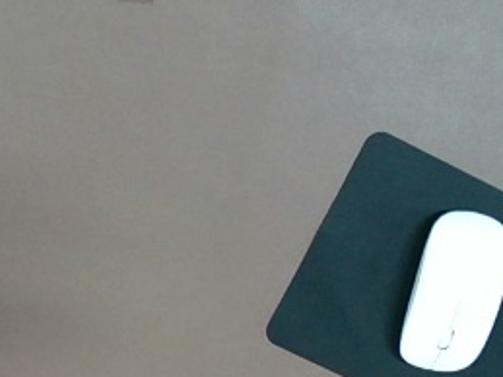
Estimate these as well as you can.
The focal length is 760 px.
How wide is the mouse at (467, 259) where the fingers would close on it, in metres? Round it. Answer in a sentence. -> The estimated width of the mouse at (467, 259) is 0.06 metres.
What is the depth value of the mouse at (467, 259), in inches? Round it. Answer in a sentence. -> In this image, the depth of the mouse at (467, 259) is roughly 19 inches.
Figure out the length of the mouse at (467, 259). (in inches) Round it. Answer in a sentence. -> Tip to tip, the mouse at (467, 259) measures about 4 inches.
